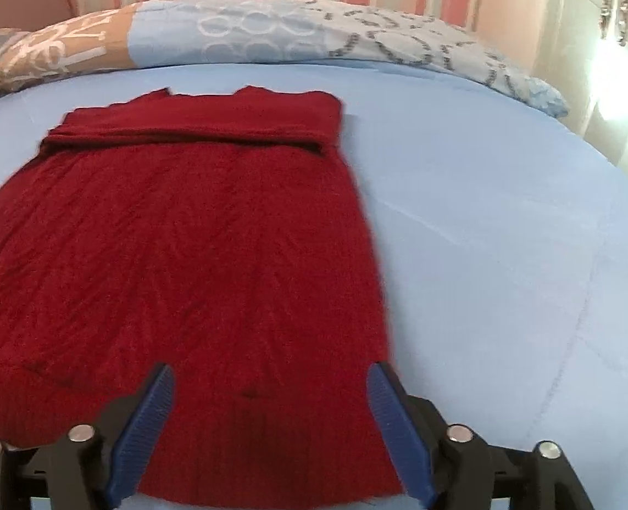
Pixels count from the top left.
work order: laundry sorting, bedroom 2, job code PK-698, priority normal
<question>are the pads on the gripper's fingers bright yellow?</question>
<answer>no, the pads are blue.</answer>
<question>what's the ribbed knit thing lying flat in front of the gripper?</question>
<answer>it looks like a sweater.</answer>
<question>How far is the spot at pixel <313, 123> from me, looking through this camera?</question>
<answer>~38.4 centimeters.</answer>
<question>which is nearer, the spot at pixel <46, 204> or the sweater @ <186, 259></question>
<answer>The sweater @ <186, 259>.</answer>
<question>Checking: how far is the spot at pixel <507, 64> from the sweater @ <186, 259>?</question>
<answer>~109.8 centimeters.</answer>
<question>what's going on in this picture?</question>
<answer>a red knitted sweater is laid out on a light blue sheet in front of a two-fingered gripper, with rolled or bunched patterned bedding behind it.</answer>
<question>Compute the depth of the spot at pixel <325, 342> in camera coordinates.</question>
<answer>~17.7 centimeters.</answer>
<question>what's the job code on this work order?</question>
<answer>PK-698</answer>
